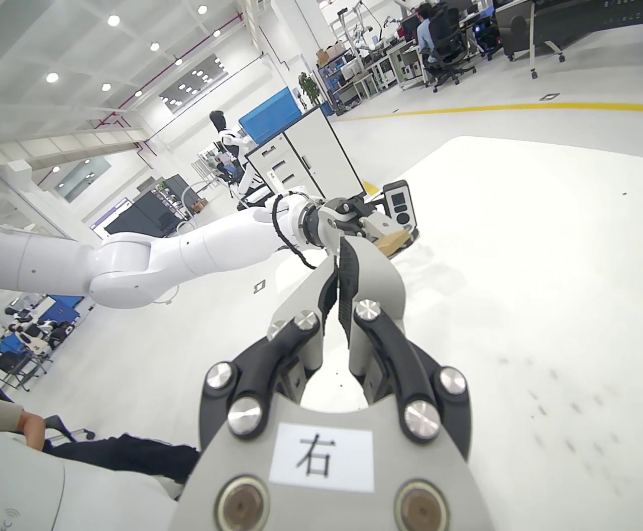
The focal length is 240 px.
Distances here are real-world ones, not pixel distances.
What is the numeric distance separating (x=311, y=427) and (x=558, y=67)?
3922mm

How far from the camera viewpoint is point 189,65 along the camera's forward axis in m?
5.510

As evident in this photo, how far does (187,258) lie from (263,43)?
297.61 inches

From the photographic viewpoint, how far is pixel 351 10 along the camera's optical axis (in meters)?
5.202

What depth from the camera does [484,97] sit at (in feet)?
8.971

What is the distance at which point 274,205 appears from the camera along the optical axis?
41.1 centimetres

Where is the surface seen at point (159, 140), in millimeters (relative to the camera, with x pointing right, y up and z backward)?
(-4541, 3108, -6337)

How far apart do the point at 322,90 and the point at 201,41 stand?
10.070 feet

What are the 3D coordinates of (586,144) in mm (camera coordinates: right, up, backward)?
(1643, 686, -1403)

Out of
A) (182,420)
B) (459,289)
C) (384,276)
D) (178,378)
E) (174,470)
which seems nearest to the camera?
(384,276)

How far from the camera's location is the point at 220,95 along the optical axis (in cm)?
597.0

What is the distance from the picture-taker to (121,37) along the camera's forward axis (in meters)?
4.130

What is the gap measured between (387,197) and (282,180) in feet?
6.282

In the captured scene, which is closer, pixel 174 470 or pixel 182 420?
pixel 174 470

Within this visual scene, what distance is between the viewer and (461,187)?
0.473 m

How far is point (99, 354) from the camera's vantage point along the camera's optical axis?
3.193m

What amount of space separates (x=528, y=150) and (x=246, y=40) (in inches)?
304.19

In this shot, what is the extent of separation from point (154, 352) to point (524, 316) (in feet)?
10.352

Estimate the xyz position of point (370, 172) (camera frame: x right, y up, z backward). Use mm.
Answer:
(538, 950, -2817)

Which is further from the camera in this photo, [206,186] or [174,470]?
[206,186]

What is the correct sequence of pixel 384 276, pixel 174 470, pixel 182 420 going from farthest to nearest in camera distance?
1. pixel 182 420
2. pixel 174 470
3. pixel 384 276

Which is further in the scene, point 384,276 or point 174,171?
point 174,171

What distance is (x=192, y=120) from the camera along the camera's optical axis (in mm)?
6161
